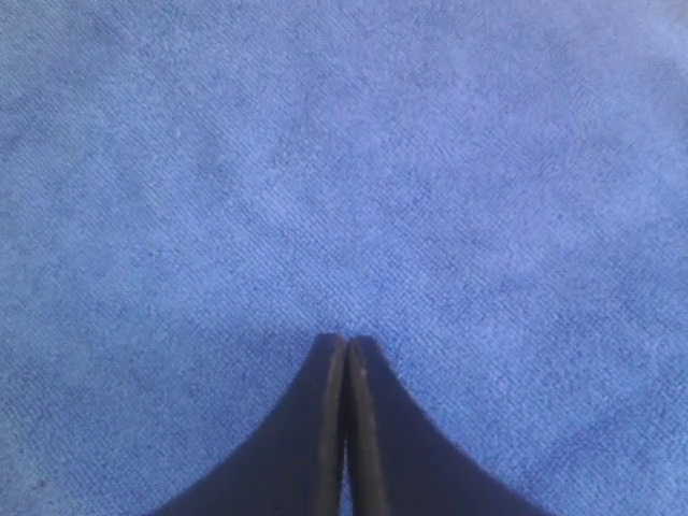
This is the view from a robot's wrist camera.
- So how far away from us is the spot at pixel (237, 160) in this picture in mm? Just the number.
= 135
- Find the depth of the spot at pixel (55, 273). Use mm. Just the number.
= 135
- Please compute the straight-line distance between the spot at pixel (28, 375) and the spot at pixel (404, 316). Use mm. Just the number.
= 93
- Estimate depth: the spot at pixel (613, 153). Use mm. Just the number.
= 126
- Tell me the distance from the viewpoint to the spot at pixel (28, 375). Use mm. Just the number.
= 131
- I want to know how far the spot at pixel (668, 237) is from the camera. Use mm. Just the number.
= 122
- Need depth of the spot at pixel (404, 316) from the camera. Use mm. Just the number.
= 126
